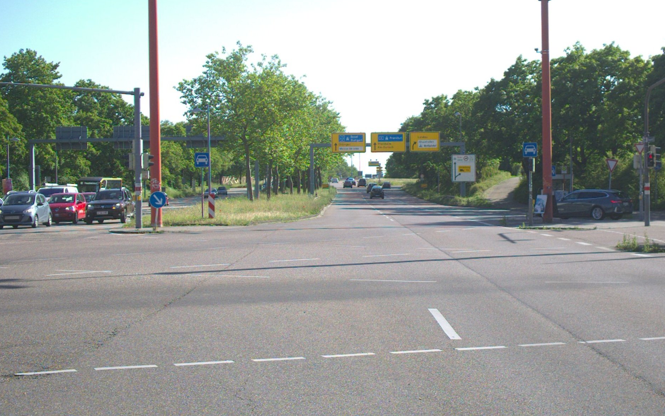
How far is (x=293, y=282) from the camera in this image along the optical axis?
19797 mm

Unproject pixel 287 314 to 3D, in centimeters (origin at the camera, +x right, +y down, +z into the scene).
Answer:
(-56, 130, 1498)

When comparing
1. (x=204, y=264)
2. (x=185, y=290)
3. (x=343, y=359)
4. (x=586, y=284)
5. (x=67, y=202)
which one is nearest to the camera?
(x=343, y=359)

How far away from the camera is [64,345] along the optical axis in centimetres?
1214

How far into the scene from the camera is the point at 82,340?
12.4m

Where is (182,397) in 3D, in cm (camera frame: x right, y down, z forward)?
(-114, 143, 920)

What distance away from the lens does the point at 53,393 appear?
372 inches

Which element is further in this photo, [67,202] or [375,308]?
[67,202]

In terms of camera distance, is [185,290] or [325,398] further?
[185,290]

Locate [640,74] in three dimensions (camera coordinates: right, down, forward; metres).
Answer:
(18.23, -7.82, 71.77)

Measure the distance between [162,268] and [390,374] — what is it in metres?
13.3

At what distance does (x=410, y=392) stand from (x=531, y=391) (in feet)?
3.12

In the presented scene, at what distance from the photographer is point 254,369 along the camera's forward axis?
10705 mm

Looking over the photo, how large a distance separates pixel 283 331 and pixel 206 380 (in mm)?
3284

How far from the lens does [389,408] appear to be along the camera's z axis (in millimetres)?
8788

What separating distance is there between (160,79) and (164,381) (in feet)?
127

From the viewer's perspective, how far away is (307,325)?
13.8 m

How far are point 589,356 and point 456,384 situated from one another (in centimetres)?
210

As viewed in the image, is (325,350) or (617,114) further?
(617,114)

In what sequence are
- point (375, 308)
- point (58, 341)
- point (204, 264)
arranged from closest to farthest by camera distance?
point (58, 341)
point (375, 308)
point (204, 264)

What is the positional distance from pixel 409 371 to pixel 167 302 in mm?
6567

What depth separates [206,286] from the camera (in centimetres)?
1892

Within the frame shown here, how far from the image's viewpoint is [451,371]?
34.5 ft
